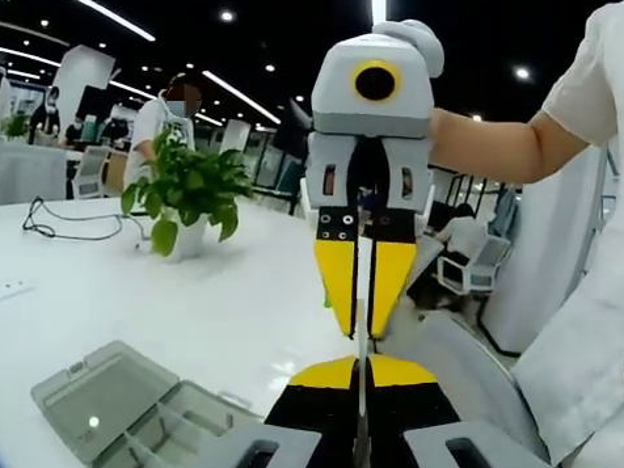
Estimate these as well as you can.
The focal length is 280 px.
### What is the distance between the camera and the spot at pixel (219, 22)?
approximately 295 centimeters

### Which one's further back, the spot at pixel (230, 117) or the spot at pixel (277, 266)?
the spot at pixel (230, 117)

### The spot at pixel (523, 226) to the spot at pixel (277, 266), how far?
approximately 232 centimeters

